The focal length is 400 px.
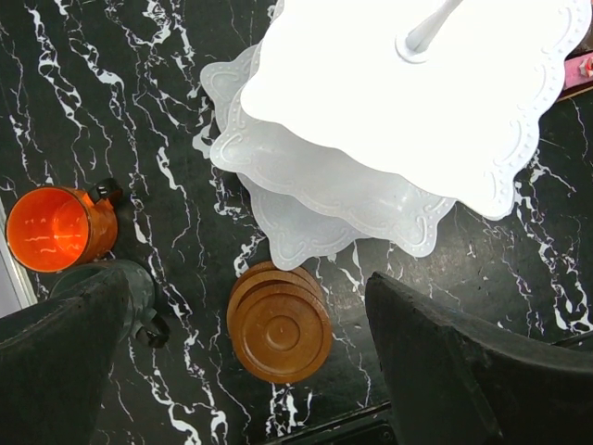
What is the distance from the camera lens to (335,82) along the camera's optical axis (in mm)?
210

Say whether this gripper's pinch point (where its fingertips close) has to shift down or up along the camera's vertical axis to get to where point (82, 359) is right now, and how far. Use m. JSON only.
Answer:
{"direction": "down", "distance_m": 0.018}

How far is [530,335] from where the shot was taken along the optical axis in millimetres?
489

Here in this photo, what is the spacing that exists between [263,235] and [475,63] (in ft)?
0.975

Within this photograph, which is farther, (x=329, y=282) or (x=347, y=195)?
(x=329, y=282)

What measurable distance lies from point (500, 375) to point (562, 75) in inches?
7.85

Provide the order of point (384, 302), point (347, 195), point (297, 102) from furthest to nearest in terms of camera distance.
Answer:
point (347, 195) > point (297, 102) > point (384, 302)

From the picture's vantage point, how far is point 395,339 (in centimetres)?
12.1

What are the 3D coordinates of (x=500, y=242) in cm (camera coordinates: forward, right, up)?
(48.6, 23.3, -2.3)

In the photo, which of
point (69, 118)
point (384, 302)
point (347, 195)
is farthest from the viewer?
point (69, 118)

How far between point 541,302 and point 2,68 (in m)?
0.693

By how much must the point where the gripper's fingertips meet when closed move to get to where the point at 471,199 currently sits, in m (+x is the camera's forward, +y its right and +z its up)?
(0.063, 0.106, 0.030)

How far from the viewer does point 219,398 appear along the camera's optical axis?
1.530 ft

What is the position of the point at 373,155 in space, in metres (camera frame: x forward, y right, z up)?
(0.207, 0.038, 0.034)

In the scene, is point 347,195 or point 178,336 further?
point 178,336

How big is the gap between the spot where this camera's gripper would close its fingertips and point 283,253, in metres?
0.300

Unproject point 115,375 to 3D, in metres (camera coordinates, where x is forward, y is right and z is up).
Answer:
(0.458, -0.218, -0.184)

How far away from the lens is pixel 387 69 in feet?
0.708

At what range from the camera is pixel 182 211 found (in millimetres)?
460

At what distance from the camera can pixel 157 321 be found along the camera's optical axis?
0.435 meters

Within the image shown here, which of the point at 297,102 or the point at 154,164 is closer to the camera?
the point at 297,102

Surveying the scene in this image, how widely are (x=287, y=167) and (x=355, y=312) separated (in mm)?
224

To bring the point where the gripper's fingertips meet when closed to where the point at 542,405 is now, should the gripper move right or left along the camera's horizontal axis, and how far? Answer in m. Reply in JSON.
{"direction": "right", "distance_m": 0.055}

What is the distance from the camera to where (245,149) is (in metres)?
0.322

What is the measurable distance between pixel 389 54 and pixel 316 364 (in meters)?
0.329

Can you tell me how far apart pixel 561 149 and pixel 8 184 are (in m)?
0.647

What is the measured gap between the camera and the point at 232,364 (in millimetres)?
467
